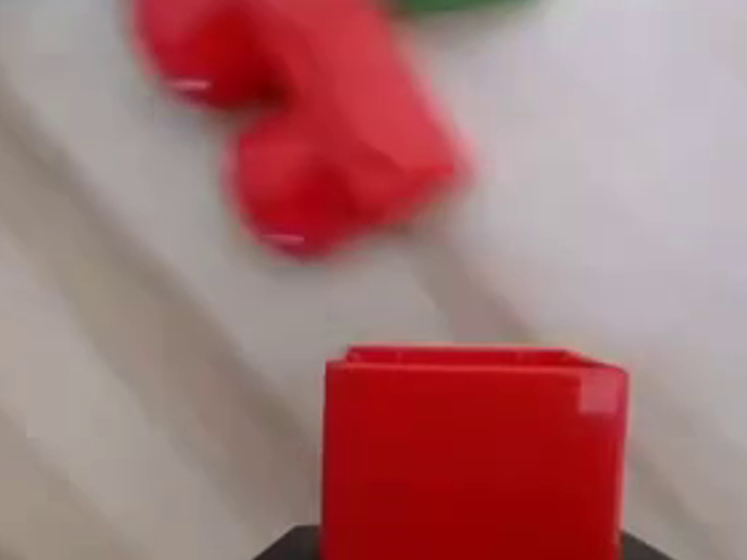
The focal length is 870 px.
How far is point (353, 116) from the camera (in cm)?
13.6
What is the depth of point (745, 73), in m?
0.162
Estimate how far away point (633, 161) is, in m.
0.165
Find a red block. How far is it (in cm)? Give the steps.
Position in the image: (470, 462)
Edges: (324, 526), (618, 533)
Span in the image = √((618 - 324)² + (533 - 526)²) = 294 px
Physical span ≈ 3.0 cm
Distance = focal length · physical span / span in the image = 870 · 3.0 / 294 = 8.9 cm
